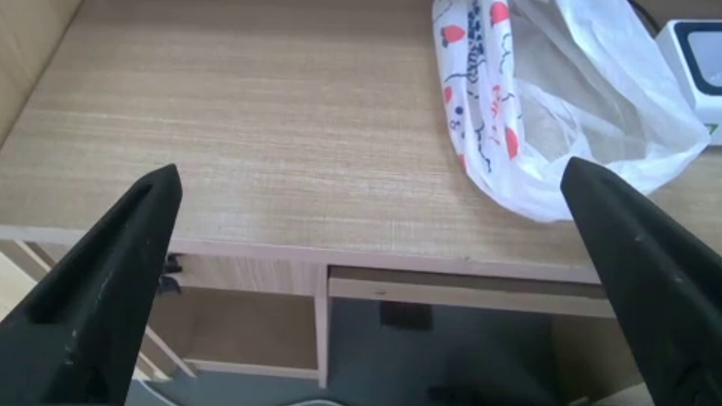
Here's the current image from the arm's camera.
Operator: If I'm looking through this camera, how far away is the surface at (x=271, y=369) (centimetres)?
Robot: approx. 95.5 cm
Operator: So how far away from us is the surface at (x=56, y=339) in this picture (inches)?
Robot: approx. 2.9 in
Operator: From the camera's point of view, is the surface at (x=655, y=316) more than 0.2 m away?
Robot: no
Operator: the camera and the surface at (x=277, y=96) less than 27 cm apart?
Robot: no
